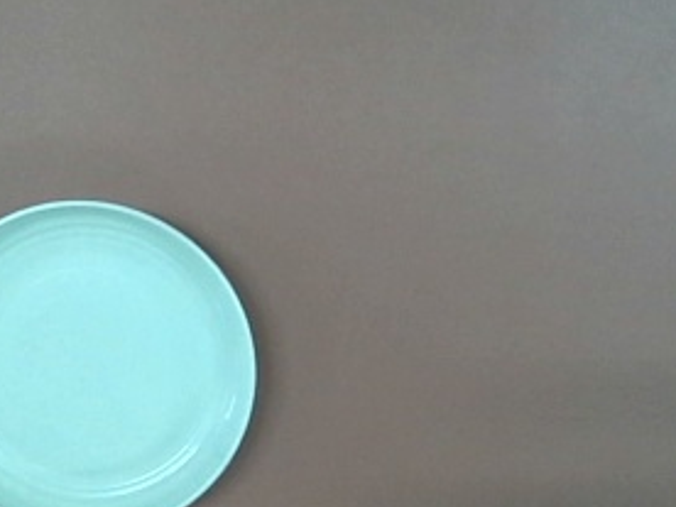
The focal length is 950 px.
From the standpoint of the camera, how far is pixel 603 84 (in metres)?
0.567

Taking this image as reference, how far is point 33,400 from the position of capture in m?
0.542

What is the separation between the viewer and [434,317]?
569 millimetres

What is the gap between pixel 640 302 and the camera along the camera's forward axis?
58.1 centimetres

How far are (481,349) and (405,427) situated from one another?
64mm

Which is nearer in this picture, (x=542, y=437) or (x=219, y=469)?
(x=219, y=469)

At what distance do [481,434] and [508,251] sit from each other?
0.111 meters

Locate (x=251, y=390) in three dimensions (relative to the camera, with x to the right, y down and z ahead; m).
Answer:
(-0.050, 0.079, 0.537)

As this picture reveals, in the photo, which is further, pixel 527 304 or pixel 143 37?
pixel 527 304

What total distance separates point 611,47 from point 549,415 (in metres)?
0.213

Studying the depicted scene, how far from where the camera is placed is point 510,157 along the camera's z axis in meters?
0.566

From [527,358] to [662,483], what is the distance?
11.4 cm

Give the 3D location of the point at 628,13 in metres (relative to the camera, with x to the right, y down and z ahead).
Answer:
(0.159, -0.132, 0.565)

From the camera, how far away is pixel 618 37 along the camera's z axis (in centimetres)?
56.6

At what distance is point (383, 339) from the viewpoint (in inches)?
22.32

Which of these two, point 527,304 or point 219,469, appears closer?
point 219,469

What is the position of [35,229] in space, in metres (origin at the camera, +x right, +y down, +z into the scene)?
(-0.172, -0.014, 0.527)

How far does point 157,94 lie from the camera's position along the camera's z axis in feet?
1.777

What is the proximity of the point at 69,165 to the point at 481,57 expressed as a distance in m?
0.242

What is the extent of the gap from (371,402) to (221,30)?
0.233 metres

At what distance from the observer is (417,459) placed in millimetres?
575
